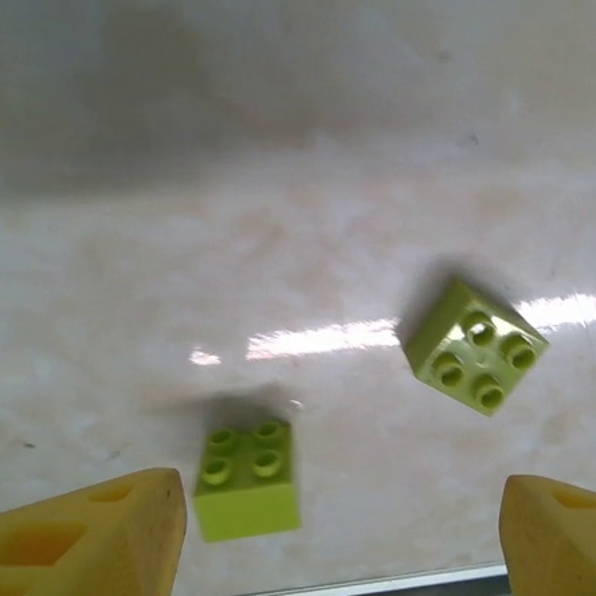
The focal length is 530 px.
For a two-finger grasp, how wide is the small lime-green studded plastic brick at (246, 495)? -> 3.0cm
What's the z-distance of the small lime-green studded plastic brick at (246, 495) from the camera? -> 16.2cm
